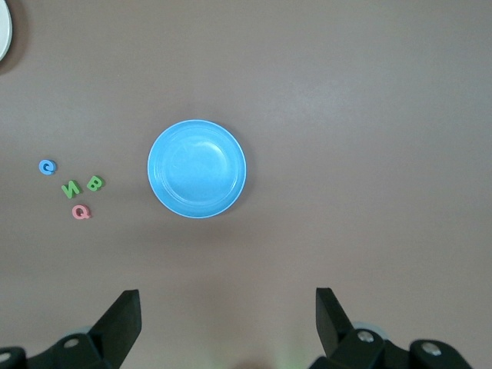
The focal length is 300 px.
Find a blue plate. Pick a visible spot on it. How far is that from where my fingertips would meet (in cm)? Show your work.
Where the fingertips would meet: pixel (228, 294), depth ≈ 16.4 cm
Blue plate: pixel (196, 169), depth ≈ 61.4 cm
Ahead = object depth - fingertip depth = 61.4 - 16.4 = 45.0 cm
Right of the fingertips ≈ -9.5 cm
Down from the fingertips ≈ -9.3 cm
Straight-line distance = √(ahead² + right² + down²) = √(45.0² + (-9.5)² + (-9.3)²) = 46.9 cm
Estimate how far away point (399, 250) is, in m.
0.63
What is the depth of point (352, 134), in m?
0.59
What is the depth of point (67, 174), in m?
0.63
